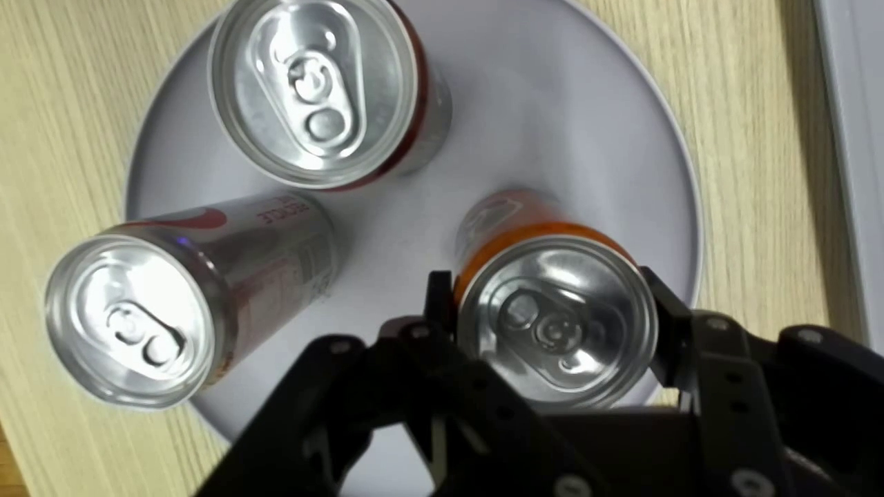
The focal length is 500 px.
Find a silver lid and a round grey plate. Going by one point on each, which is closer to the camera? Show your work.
Silver lid: at (314, 81), depth ≈ 12.7 cm
Round grey plate: at (563, 128), depth ≈ 22.5 cm
Comparison: 12.7 < 22.5
Closer: silver lid
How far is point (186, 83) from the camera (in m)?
0.22
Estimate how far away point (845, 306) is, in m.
0.23
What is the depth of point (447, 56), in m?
0.22
